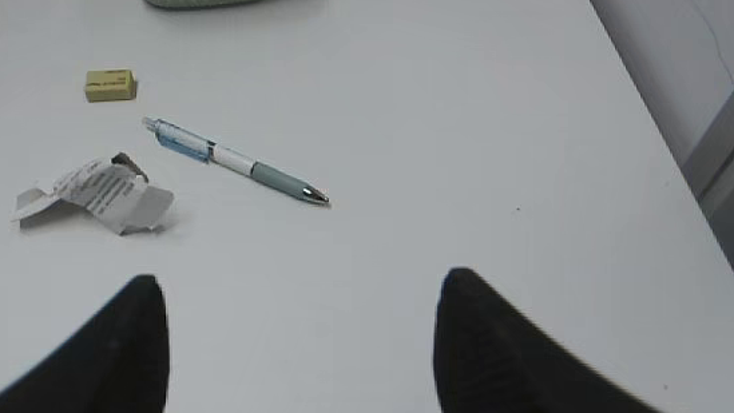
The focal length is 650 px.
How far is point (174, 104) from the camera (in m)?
0.480
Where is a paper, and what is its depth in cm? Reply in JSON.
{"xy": [110, 186], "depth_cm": 39.0}
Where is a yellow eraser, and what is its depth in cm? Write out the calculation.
Position in the image: (107, 83)
Opposite edges: (86, 85), (134, 85)
Size in the image = 134 - 86 = 48 px
Actual size ~ 3.5 cm
Distance = focal length * actual size / size in the image = 650 * 3.5 / 48 = 47.4 cm
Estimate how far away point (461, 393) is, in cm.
10.5
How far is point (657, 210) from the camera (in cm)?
41.5
